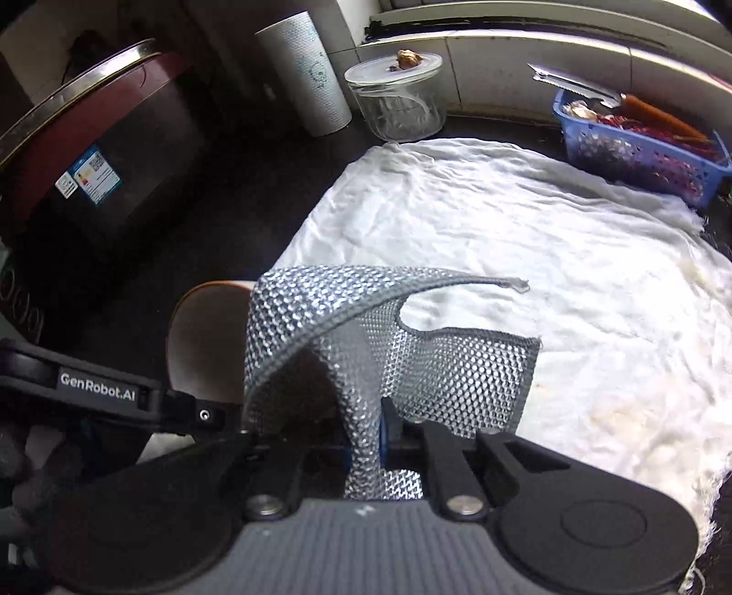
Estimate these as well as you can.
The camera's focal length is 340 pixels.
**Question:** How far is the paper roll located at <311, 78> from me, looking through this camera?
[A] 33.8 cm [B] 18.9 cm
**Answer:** [A] 33.8 cm

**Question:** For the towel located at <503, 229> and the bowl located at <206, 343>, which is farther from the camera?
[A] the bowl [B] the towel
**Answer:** [B] the towel

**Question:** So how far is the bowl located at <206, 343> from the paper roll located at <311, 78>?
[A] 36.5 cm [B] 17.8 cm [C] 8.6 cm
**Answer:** [A] 36.5 cm

